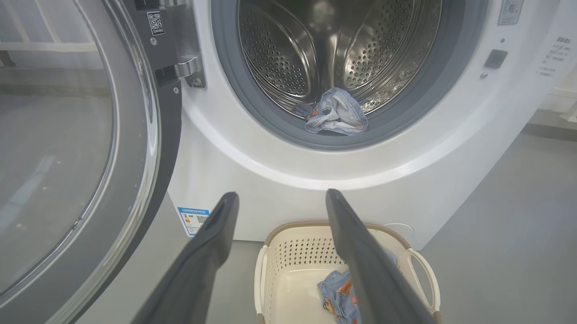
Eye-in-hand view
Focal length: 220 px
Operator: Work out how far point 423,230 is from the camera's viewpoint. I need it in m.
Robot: 0.473 m.
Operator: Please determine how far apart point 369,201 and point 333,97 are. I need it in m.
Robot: 0.205 m.
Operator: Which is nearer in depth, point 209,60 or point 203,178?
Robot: Point 209,60.
